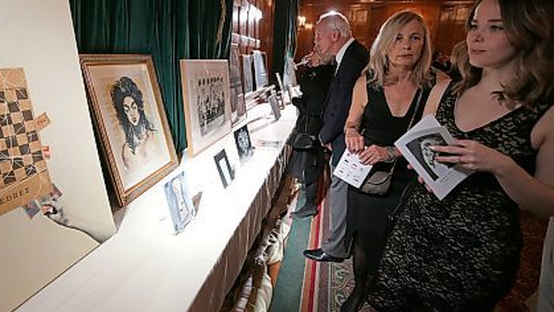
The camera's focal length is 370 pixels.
How far off is the surface at 538,140 from whoever took this picture?
[A] 115 cm
[B] 65 cm
[A] 115 cm
How far off is the older man in suit at 335,126 from whoever took this picture?
[A] 223 cm
[B] 353 cm
[C] 140 cm
[D] 88 cm
[A] 223 cm
How far off is the dark shoe at 320,255 from whoever took this picture?
[A] 158 cm
[B] 254 cm
[B] 254 cm
How far off is the blonde woman at 380,132 from whoever took this picture?
[A] 870 cm
[B] 181 cm
[C] 515 cm
[D] 305 cm
[B] 181 cm
